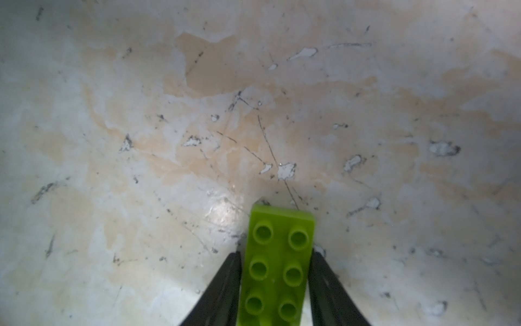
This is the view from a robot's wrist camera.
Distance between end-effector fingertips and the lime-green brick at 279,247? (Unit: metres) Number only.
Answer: 0.02
